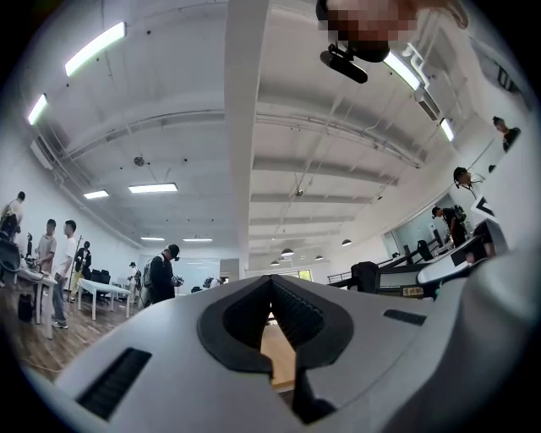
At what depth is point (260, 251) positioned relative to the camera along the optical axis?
21.741 feet

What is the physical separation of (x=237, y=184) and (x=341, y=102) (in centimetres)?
232.2

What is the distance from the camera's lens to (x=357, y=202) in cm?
489.7

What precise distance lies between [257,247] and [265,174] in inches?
167.02

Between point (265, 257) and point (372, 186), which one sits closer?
point (372, 186)

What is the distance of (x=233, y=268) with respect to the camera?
5573 mm

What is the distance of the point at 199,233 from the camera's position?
18.566 ft

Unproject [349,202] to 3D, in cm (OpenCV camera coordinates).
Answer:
(332.4, -47.4, 480.5)

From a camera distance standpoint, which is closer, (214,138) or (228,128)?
(228,128)

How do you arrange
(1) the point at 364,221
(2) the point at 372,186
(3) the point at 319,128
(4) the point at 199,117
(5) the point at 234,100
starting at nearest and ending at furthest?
(5) the point at 234,100 < (4) the point at 199,117 < (3) the point at 319,128 < (2) the point at 372,186 < (1) the point at 364,221

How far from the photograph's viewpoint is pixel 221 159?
8.967ft

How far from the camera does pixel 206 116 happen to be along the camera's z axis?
1666mm

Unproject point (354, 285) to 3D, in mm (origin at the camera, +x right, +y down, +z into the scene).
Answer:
(1007, 849, 1236)

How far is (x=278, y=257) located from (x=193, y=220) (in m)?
4.751

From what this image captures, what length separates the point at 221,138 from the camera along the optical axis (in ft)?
7.516

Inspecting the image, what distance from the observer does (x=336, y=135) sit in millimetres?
2149

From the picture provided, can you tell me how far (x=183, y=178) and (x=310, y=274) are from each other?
748.4 cm

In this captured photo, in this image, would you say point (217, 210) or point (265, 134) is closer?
point (265, 134)

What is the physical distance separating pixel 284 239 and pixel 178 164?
18.456 feet

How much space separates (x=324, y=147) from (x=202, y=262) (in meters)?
6.374

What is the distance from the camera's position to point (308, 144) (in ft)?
8.456

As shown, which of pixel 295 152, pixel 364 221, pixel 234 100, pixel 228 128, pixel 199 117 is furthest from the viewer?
pixel 364 221

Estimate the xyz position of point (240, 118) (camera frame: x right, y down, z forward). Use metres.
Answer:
(-0.211, -0.691, 0.792)
